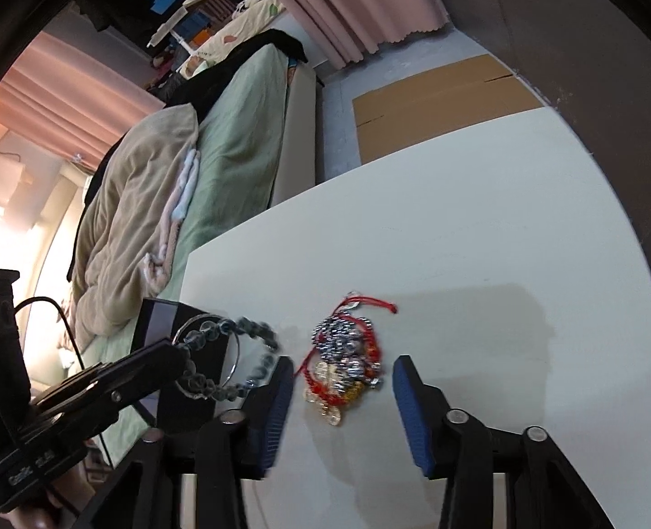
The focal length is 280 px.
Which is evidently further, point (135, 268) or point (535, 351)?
point (135, 268)

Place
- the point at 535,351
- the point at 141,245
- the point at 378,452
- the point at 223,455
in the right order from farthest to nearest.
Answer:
the point at 141,245, the point at 378,452, the point at 535,351, the point at 223,455

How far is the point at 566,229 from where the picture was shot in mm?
115

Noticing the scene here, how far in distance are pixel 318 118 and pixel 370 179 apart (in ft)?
3.75

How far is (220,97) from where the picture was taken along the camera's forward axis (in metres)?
0.79

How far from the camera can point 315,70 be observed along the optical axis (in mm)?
1320

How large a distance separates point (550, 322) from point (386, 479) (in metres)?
0.12

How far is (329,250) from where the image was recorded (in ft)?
0.70

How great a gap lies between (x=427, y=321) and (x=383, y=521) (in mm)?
126

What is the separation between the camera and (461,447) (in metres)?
0.06

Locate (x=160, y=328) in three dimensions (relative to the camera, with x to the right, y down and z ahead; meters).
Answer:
(-0.191, 0.068, 0.273)

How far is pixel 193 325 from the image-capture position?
21.4 cm

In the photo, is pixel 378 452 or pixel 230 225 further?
pixel 230 225

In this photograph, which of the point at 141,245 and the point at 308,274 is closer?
the point at 308,274

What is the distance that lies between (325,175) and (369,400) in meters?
0.94

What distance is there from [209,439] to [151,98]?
2054 millimetres

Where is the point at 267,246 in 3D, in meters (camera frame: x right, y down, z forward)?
(-0.055, -0.018, 0.261)

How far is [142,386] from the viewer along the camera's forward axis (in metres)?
0.10

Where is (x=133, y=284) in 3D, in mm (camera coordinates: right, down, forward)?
(-324, 25, 389)

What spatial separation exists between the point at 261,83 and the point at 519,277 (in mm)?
890

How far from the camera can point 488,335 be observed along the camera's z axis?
0.409 feet

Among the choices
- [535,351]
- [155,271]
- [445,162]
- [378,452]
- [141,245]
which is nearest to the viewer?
[535,351]

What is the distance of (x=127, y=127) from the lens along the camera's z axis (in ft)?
4.77
